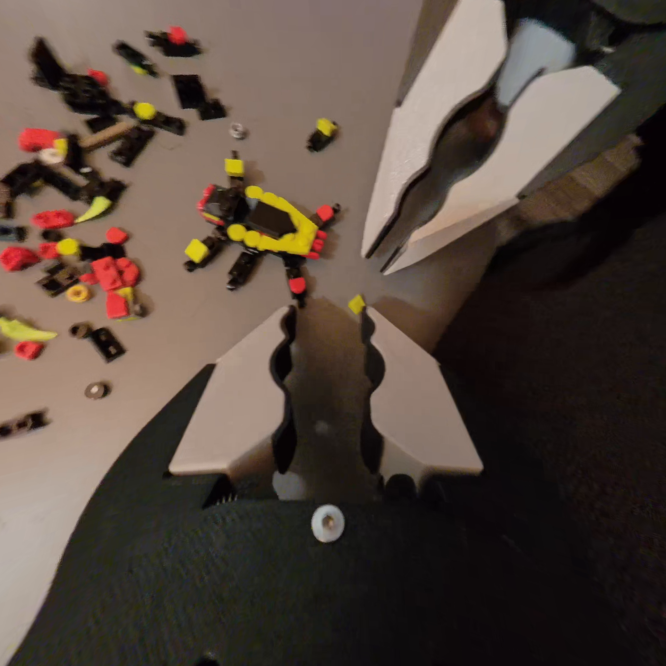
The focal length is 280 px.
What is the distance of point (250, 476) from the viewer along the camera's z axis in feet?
0.210

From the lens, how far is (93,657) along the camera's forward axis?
0.121 ft

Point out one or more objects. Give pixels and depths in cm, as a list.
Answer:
- yellow-and-black model (266, 230): 14.1 cm
- loose bricks (68, 247): 13.6 cm

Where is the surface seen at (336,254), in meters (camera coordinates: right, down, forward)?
(0.002, -0.048, 0.171)

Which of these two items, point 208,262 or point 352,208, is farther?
point 352,208

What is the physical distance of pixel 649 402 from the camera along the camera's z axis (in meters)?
0.081

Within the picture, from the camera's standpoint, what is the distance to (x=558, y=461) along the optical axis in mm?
88

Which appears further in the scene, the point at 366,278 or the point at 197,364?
the point at 366,278

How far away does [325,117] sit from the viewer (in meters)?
0.185

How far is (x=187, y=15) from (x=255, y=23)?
0.041m

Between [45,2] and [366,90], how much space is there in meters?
0.189

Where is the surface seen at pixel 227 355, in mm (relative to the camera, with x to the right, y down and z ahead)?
(-37, 8, 97)

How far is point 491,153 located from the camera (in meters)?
0.112

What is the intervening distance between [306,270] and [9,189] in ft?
0.471

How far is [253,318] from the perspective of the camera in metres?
0.154

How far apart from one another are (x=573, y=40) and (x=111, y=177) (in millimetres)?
213

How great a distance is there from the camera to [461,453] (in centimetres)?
6.6

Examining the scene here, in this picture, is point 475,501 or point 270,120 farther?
point 270,120
